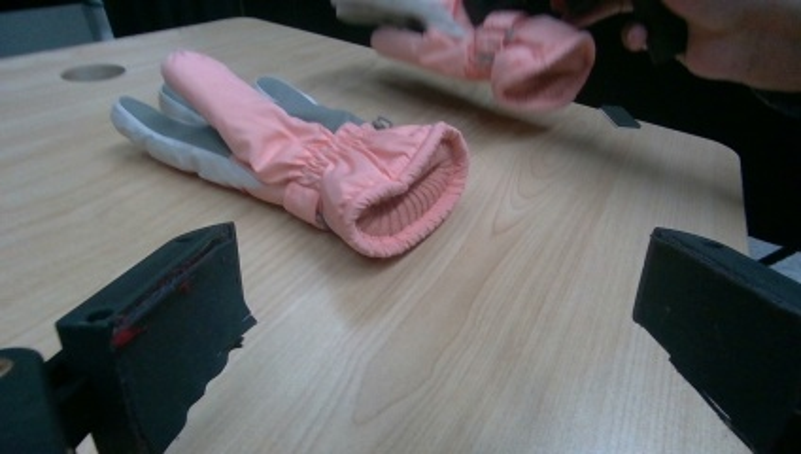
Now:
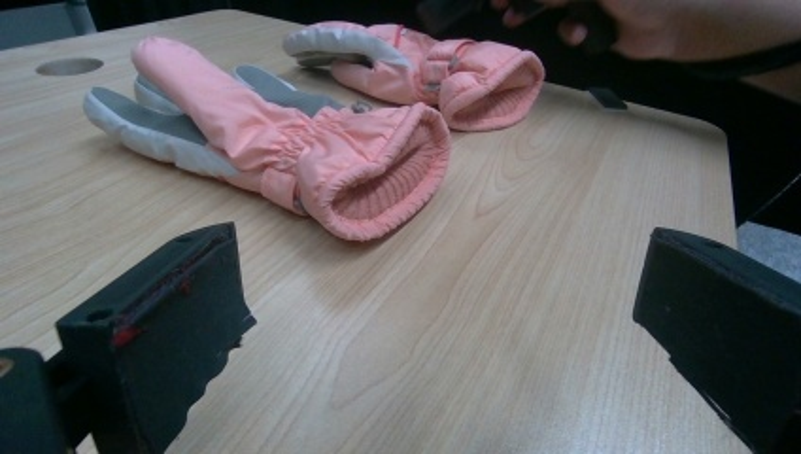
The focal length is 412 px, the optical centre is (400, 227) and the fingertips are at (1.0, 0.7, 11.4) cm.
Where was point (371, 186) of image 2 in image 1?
[392, 203]
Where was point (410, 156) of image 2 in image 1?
[430, 173]
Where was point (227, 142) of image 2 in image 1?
[252, 156]
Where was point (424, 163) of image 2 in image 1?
[442, 180]
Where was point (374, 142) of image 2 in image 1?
[397, 161]
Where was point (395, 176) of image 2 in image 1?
[415, 193]
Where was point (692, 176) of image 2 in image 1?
[705, 200]
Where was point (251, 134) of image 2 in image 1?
[276, 148]
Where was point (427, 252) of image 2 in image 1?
[446, 269]
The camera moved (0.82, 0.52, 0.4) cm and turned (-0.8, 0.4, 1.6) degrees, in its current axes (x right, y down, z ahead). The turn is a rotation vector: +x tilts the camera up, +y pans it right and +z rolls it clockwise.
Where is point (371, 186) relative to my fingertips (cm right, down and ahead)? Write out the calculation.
In image 1: (392, 203)
Lens distortion: small
Without the rotation = (392, 203) rotated by (0.8, -0.4, -1.6) degrees = (388, 197)
Shift in x = 388 − 371 = 17 px
Pixels from centre = 388 − 400 = -12 px
Depth = (focal length × move right − pixels from centre × move ahead) / shift = (412 × 0.82 − (-12) × 0.4) / 17 = (337.84 − (-4.8)) / 17 = 342.64 / 17 = 20.2 cm
Right of the camera = (x − centre x) × depth / focal length = (371 − 400) × 20.2 / 412 = -1.4 cm
Down from the camera = (y − centre y) × depth / focal length = (186 − 227) × 20.2 / 412 = -2.0 cm
From the fingertips = (right, down, depth) − fingertips = (-1.4, -2.0, 20.2) − (1.0, 0.7, 11.4) = (-2.4, -2.7, 8.8) cm
Would closing now pinch that exact spot? no
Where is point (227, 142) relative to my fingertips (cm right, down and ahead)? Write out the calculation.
In image 1: (252, 156)
Lens distortion: small
Without the rotation = (252, 156) rotated by (0.8, -0.4, -1.6) degrees = (246, 154)
Shift in x = 246 − 227 = 19 px
Pixels from centre = 246 − 400 = -154 px
Depth = (focal length × move right − pixels from centre × move ahead) / shift = (412 × 0.82 − (-154) × 0.4) / 19 = (337.84 − (-61.6)) / 19 = 399.44 / 19 = 21.0 cm
Right of the camera = (x − centre x) × depth / focal length = (227 − 400) × 21.0 / 412 = -8.8 cm
Down from the camera = (y − centre y) × depth / focal length = (142 − 227) × 21.0 / 412 = -4.3 cm
From the fingertips = (right, down, depth) − fingertips = (-8.8, -4.3, 21.0) − (1.0, 0.7, 11.4) = (-9.8, -5.0, 9.6) cm
Would closing now pinch that exact spot? no
